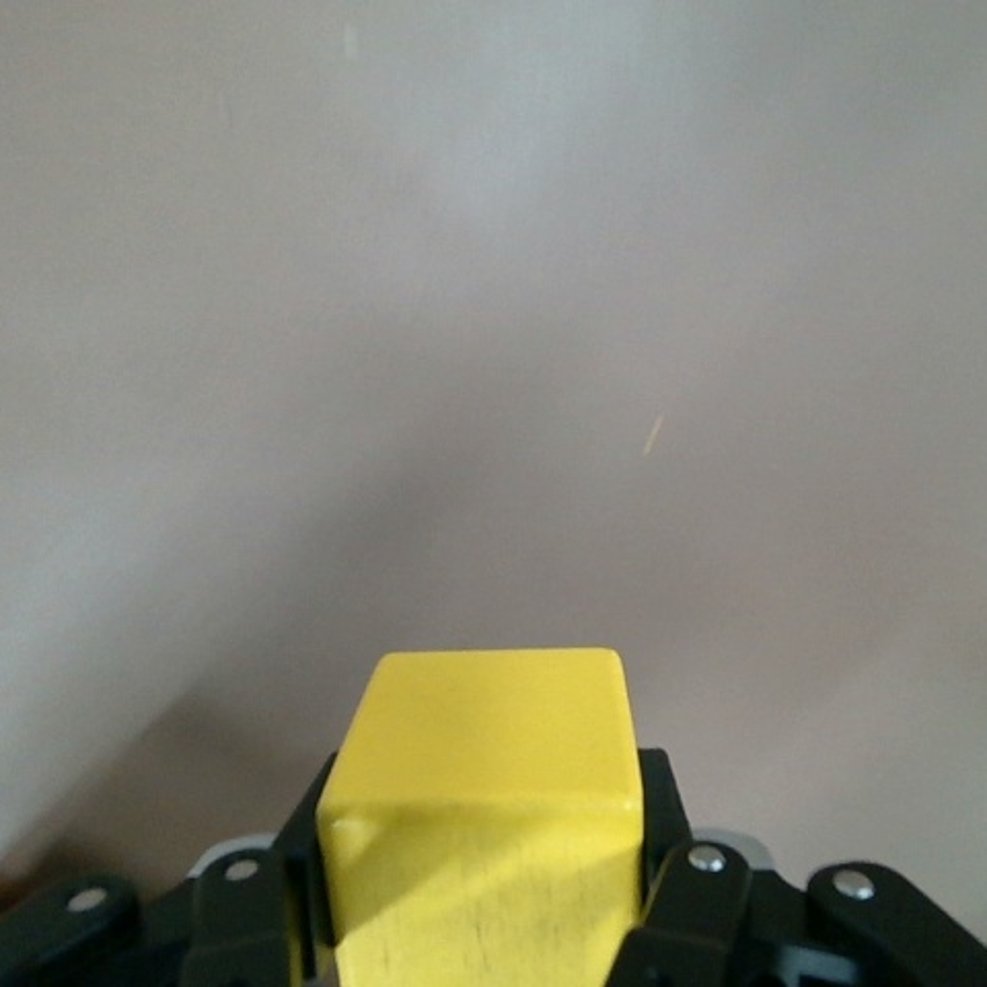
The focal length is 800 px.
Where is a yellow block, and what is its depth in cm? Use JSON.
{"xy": [478, 813], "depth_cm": 11.8}
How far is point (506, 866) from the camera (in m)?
0.120
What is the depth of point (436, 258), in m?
0.449
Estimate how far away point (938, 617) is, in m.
0.553
